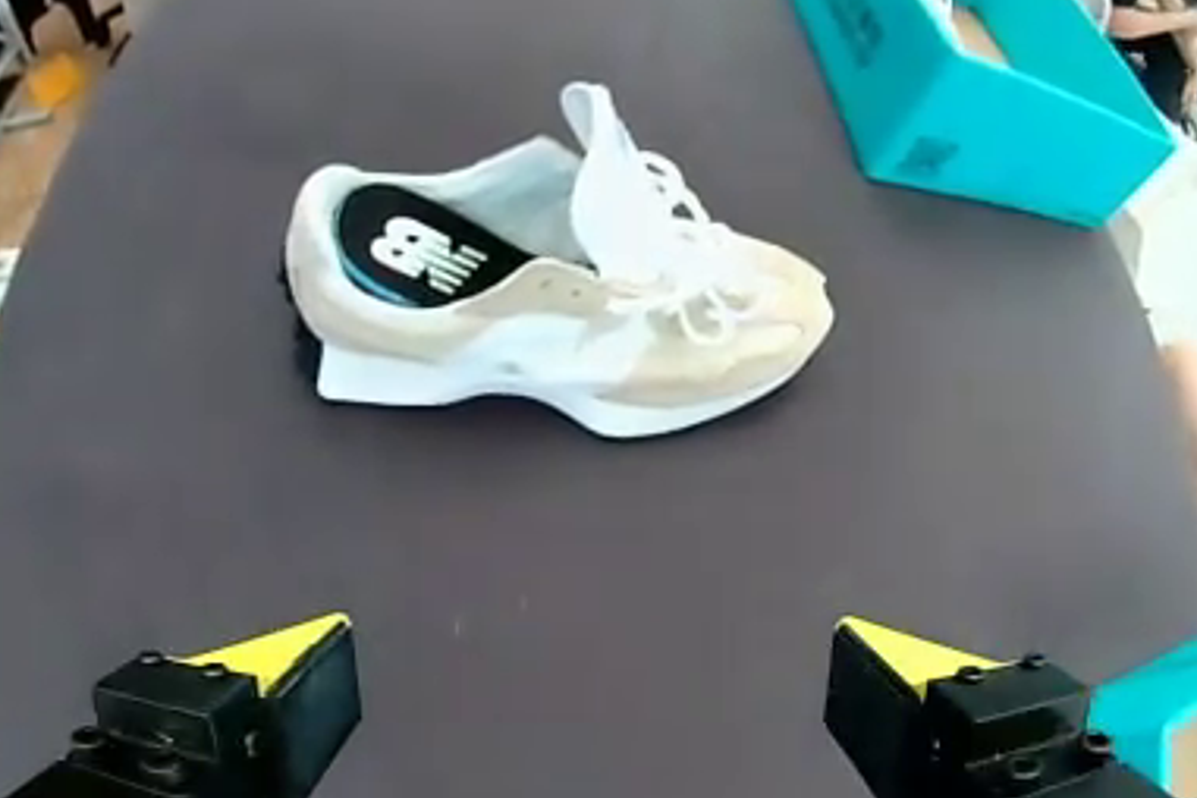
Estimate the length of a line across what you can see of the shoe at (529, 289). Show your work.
Actual size ≈ 22.0 cm
Edge pixels: (316, 362), (723, 224)
Apparent size = √((723 - 316)² + (362 - 224)²) = 430 px
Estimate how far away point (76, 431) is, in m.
0.303
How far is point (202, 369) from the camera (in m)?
0.333
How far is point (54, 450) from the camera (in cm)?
29.6
